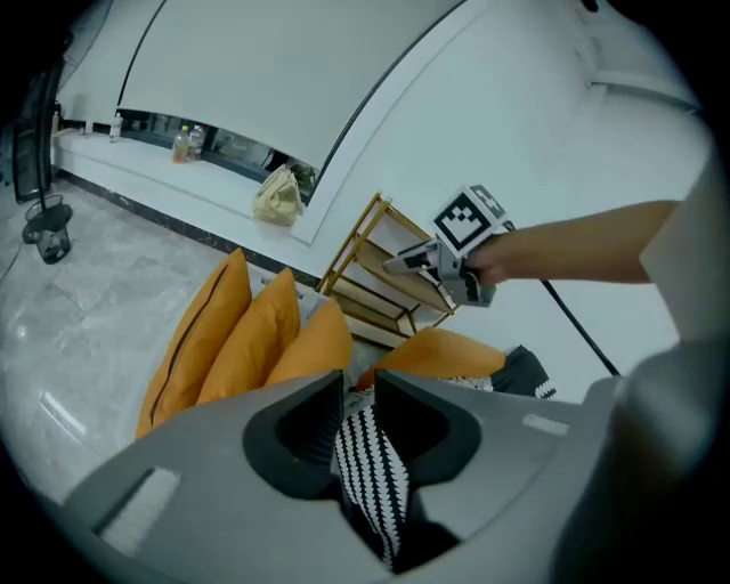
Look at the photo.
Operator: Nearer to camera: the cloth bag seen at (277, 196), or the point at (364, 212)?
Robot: The cloth bag seen at (277, 196).
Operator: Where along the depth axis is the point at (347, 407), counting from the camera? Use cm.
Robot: 52.9 centimeters.
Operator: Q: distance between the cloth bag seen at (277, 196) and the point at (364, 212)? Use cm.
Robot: 39.6 centimeters.
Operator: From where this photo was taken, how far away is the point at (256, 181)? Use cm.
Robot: 84.1 centimeters.
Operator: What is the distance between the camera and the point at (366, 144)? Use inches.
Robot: 24.2 inches.
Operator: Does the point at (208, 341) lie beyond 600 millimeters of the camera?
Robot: No.
